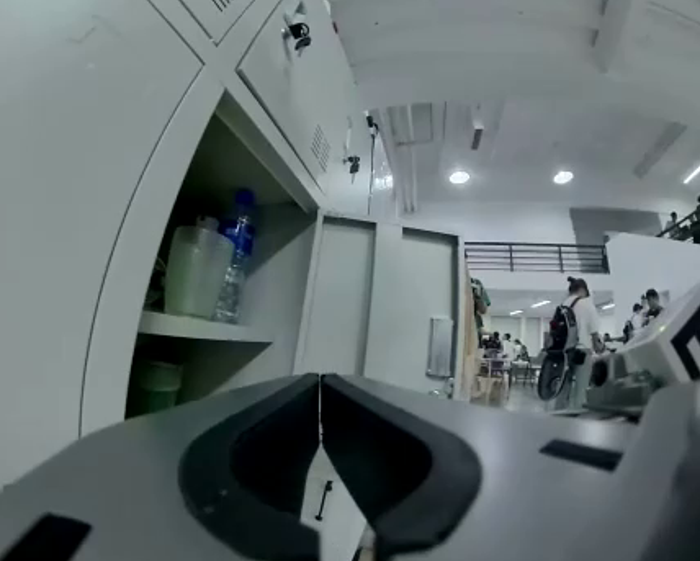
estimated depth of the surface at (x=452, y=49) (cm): 113.7
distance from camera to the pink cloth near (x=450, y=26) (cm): Not in this picture
